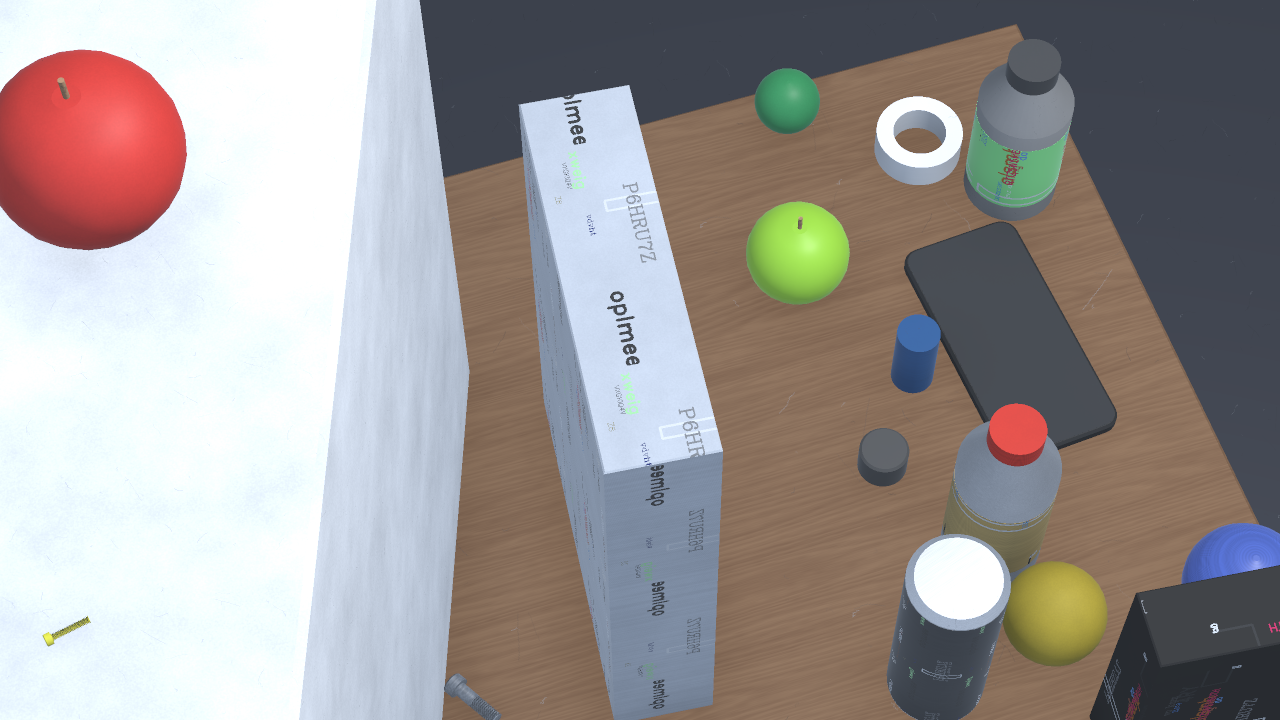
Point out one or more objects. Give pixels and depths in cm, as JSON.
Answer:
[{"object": "box", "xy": [624, 401], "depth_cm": 116.6}, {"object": "ball", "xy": [1055, 614], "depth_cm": 137.9}]

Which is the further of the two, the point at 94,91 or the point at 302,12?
the point at 302,12

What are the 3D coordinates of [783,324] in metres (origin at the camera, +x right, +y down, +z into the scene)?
(0.084, -0.021, 1.531)

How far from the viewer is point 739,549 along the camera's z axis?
145.9cm

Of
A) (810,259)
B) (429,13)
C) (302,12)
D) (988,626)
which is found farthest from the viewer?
(429,13)

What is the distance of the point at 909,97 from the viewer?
1.587 metres

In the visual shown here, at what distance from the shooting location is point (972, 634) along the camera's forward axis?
1.299m

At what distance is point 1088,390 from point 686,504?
0.390 metres

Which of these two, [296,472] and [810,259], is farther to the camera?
[810,259]

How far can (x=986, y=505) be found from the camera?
53.84 inches

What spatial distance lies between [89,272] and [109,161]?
6.3cm

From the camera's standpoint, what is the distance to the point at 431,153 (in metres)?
1.280

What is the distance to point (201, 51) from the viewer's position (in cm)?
104.4

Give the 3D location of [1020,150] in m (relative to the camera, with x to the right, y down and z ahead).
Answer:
(0.219, -0.121, 1.500)

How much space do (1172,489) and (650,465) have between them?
1.447 ft

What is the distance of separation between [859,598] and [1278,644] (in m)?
0.266

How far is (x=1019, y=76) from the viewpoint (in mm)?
1464

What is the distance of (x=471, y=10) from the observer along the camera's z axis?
253.9 centimetres
